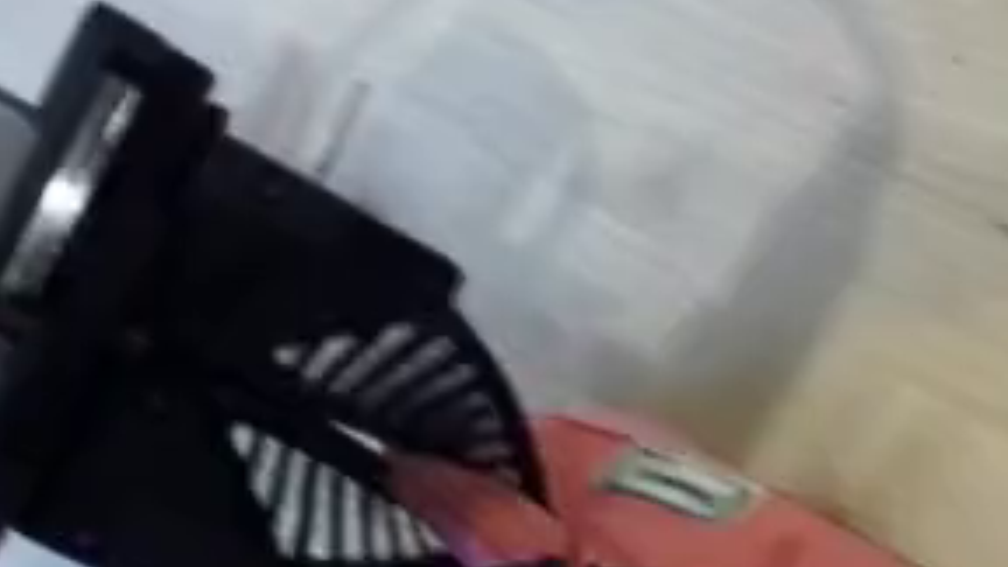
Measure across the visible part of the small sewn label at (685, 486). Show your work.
Actual size: about 3.3 cm
Edges: (613, 463), (750, 507)
Size in the image = sqrt((750 - 613)^2 + (507 - 463)^2) = 144 px
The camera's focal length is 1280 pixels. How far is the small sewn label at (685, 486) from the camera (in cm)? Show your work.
Distance = focal length * actual size / size in the image = 1280 * 3.3 / 144 = 29.3 cm
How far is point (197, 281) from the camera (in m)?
0.235
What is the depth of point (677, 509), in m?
0.285
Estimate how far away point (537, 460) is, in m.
0.275
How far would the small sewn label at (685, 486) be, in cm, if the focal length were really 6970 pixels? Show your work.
Distance = focal length * actual size / size in the image = 6970 * 3.3 / 144 = 159.7 cm
